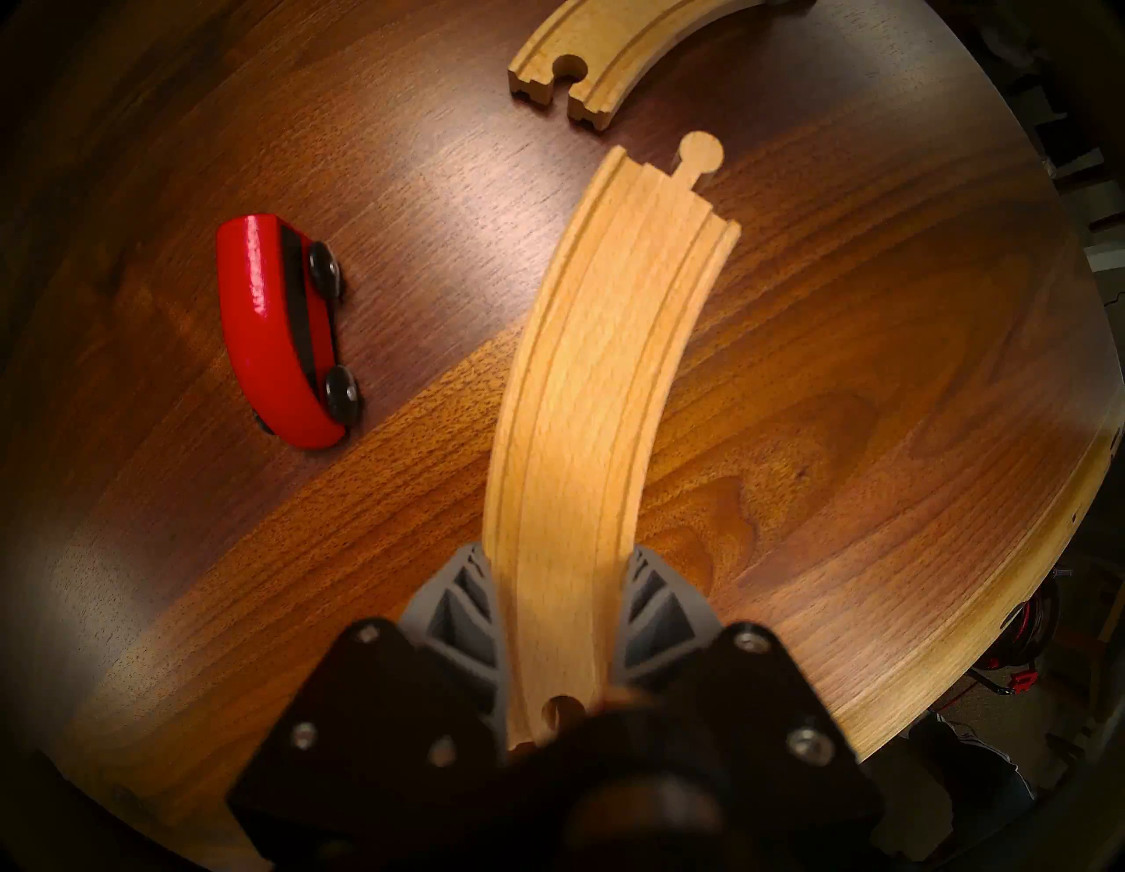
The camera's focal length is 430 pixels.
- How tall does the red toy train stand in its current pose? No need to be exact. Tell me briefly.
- I'd say 4 centimetres.
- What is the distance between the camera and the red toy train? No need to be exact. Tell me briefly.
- I'd estimate 11 centimetres.
